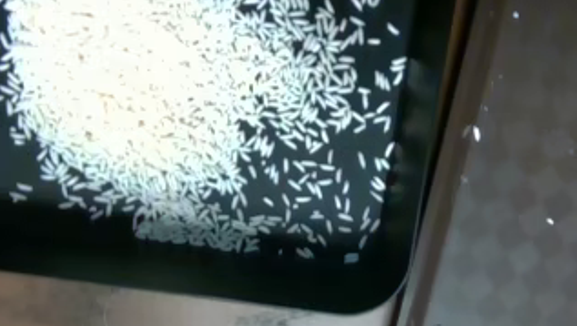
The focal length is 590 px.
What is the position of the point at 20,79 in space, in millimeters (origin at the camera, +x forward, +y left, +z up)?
(263, 111, 34)

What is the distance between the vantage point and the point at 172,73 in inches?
10.15

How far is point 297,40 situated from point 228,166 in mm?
61

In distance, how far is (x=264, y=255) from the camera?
26.5 cm

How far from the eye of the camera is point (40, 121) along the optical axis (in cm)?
26.5

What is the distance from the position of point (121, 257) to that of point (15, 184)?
5.7 centimetres

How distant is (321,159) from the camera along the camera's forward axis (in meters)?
0.26

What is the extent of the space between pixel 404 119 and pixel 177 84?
0.319ft

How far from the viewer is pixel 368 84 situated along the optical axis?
0.25 m

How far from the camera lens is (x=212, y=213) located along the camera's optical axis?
0.868 feet

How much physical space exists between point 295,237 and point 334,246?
0.02m

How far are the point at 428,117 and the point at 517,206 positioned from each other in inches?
2.28

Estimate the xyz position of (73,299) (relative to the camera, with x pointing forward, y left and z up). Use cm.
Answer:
(27.6, 9.8, -6.3)

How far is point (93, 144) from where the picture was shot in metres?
0.26

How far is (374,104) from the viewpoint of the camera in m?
0.25

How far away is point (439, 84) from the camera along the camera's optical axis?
0.803 feet

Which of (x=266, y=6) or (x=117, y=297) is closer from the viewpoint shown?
(x=266, y=6)

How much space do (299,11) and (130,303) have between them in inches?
5.90

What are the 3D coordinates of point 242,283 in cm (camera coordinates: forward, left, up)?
(24.5, 1.9, -5.0)

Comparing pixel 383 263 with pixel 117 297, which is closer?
pixel 383 263
